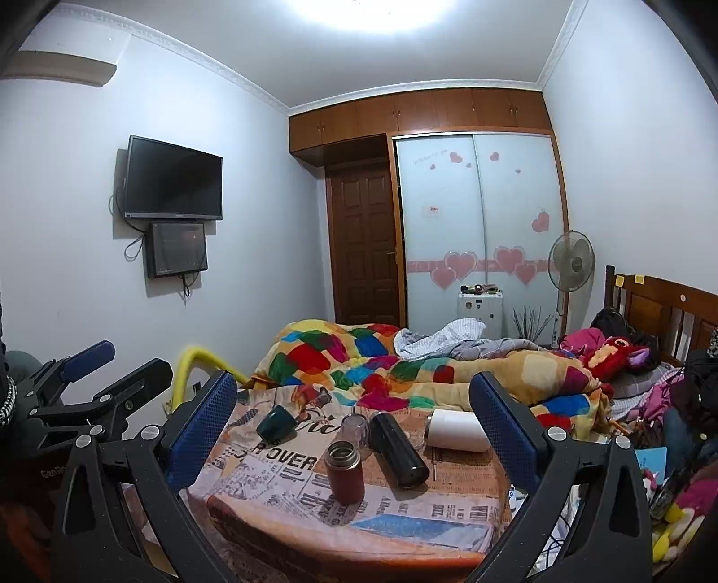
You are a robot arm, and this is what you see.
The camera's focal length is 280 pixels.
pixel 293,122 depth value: 2.491 m
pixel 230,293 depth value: 1.845 m
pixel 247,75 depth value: 1.631 m
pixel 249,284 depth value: 2.054 m
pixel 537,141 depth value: 1.771 m
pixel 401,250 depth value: 2.391 m
